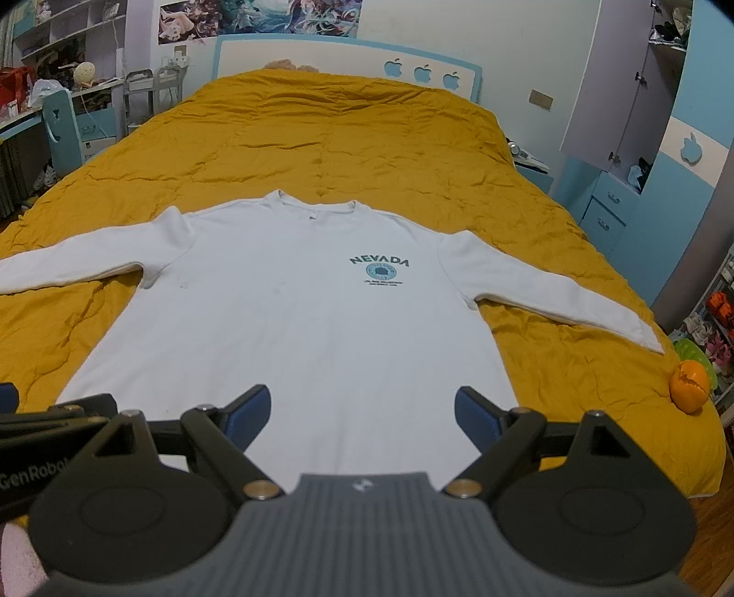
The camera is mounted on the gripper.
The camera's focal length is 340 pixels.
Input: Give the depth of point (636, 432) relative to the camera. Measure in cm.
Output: approximately 36.2 centimetres
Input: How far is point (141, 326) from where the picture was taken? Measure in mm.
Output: approximately 387 millimetres
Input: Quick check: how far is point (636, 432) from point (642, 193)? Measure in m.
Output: approximately 1.656 metres
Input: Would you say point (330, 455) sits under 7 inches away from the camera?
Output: no
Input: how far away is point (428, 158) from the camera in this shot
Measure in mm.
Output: approximately 1147 millimetres
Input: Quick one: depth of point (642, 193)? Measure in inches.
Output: approximately 51.8 inches
